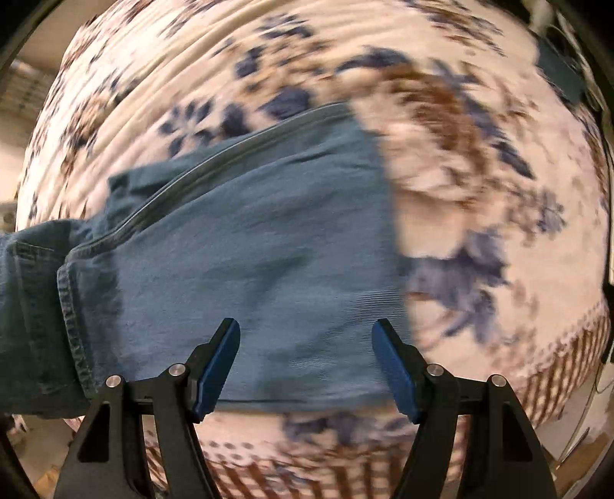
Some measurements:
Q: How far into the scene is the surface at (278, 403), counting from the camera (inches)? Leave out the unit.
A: 4.7
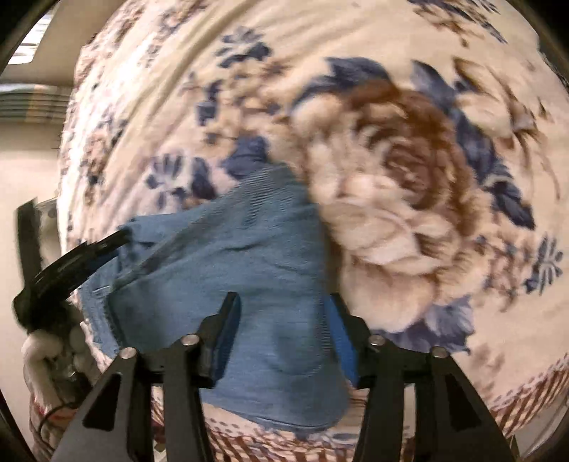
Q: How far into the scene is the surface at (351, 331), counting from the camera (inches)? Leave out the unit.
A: 3.4
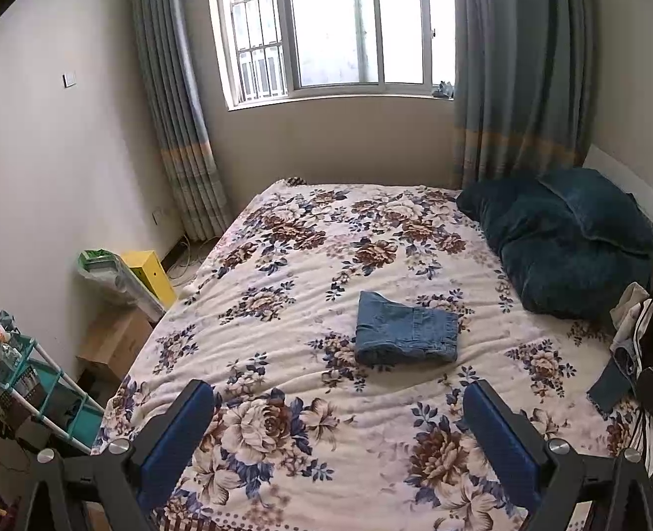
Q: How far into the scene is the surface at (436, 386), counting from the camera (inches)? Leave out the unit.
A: 26.7
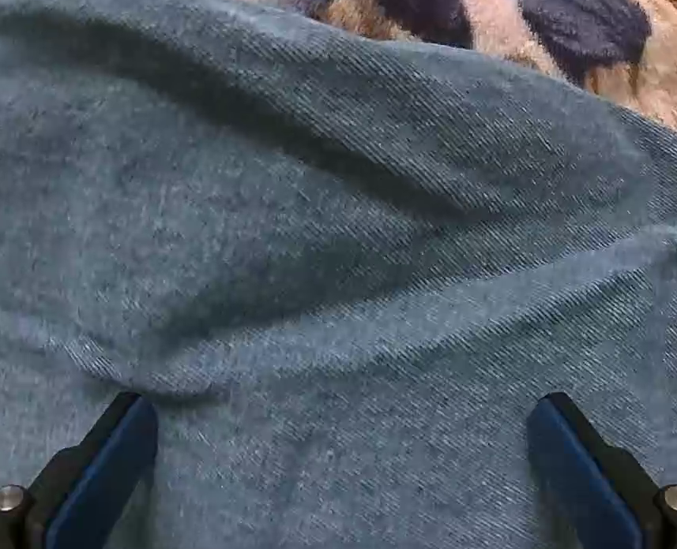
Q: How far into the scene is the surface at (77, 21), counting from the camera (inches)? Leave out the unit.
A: 3.8
